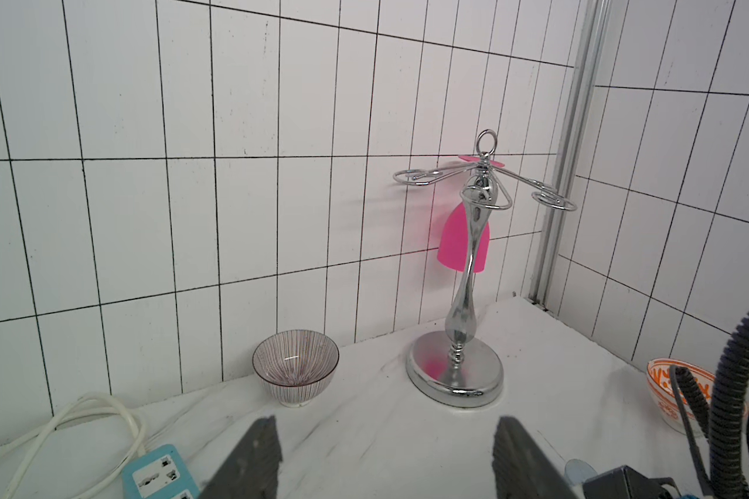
[INFO] the power strip near (x=160, y=489) left or right of hand: Left
[INFO] gripper line to the power strip near (x=160, y=489), vertical (wrist cam): Down 288 millimeters
[INFO] forward TCP travel left to the power strip near (x=160, y=489): 153 millimeters
